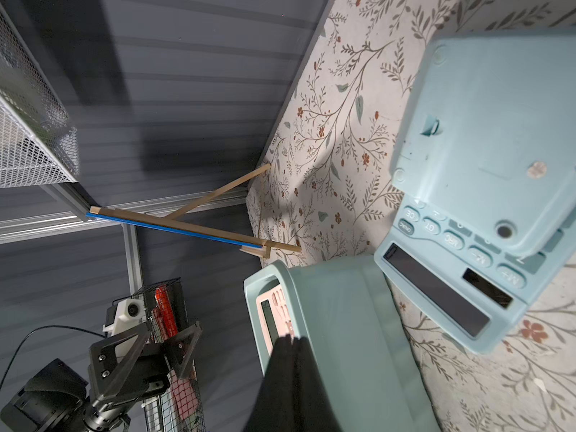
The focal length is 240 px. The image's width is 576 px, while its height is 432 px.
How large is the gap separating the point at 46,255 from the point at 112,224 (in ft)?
0.55

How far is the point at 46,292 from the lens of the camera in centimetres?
66.2

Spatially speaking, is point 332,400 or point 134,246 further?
point 134,246

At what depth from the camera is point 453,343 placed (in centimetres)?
24.6

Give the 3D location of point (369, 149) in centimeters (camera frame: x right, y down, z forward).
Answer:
(10.4, -7.9, 30.5)

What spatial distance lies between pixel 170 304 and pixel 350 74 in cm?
62.3

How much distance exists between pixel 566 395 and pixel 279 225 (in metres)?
0.52

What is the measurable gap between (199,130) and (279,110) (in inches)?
7.17

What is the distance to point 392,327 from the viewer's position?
0.29 m

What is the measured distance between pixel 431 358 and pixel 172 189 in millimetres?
736

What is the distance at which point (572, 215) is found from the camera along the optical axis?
142mm

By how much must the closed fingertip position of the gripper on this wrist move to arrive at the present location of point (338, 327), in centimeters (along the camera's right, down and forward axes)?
(4.9, 5.9, 15.7)

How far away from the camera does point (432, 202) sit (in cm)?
21.0

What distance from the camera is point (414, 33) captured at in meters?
0.23

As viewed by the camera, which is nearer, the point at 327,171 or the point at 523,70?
the point at 523,70

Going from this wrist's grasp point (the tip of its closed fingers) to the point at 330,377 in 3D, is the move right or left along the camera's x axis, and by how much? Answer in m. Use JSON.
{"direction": "right", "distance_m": 0.037}

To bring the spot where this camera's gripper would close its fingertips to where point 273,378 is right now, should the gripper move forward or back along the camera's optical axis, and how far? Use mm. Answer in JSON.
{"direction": "back", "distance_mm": 23}

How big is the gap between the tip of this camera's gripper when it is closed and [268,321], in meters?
0.33

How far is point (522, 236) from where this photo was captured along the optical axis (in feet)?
0.52

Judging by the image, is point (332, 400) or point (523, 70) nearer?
point (523, 70)

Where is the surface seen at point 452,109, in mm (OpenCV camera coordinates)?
(126, -76, 180)

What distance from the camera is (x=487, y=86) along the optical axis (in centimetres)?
16.0

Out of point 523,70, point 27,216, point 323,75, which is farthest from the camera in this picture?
point 27,216

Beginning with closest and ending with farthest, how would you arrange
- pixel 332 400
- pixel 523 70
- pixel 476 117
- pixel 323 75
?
pixel 523 70 → pixel 476 117 → pixel 332 400 → pixel 323 75

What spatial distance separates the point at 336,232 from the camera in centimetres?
40.2

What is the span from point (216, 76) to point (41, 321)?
73.4cm

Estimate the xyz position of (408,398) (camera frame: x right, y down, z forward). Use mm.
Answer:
(133, 187, 266)
